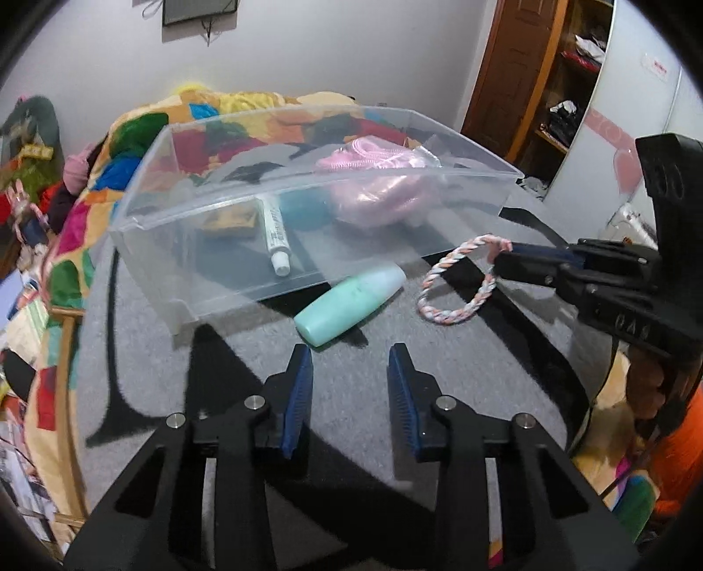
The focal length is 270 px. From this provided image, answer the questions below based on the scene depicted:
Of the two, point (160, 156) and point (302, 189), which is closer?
point (302, 189)

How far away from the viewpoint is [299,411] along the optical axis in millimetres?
81

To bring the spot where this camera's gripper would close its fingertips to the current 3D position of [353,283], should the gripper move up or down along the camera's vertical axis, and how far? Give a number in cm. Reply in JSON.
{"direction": "up", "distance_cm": 3.5}

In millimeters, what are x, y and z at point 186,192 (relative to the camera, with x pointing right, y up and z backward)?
(-150, 83, -202)

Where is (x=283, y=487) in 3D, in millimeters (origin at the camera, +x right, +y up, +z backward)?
(-29, -86, -88)

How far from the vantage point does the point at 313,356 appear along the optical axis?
0.13 meters

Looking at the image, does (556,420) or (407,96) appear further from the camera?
(407,96)

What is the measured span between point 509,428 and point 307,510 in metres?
0.09

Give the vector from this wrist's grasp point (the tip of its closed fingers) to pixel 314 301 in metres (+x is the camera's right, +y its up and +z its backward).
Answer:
(-0.020, 0.025, -0.012)

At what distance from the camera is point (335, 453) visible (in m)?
0.10

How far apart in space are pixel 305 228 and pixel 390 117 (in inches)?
8.13

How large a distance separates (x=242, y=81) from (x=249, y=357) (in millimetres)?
1671

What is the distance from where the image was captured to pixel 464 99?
1863mm

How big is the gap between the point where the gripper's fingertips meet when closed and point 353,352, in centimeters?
0.6

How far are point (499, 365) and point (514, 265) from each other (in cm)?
6.0

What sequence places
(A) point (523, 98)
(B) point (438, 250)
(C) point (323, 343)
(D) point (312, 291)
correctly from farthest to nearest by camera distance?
(A) point (523, 98), (B) point (438, 250), (D) point (312, 291), (C) point (323, 343)

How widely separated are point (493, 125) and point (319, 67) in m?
1.45

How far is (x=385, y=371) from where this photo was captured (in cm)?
13.1

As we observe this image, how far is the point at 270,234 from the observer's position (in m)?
0.12

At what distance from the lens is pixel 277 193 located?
0.334 feet

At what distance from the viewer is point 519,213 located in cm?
26.2

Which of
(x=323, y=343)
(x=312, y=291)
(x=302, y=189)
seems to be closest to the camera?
(x=302, y=189)

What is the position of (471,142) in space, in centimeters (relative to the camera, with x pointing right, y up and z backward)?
(10.5, 12.4, -19.8)

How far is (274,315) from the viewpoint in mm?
146

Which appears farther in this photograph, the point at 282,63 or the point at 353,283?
the point at 282,63

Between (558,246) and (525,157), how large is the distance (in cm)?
136.4

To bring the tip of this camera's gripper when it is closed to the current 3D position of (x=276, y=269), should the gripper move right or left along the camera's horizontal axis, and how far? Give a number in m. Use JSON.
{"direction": "left", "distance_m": 0.038}
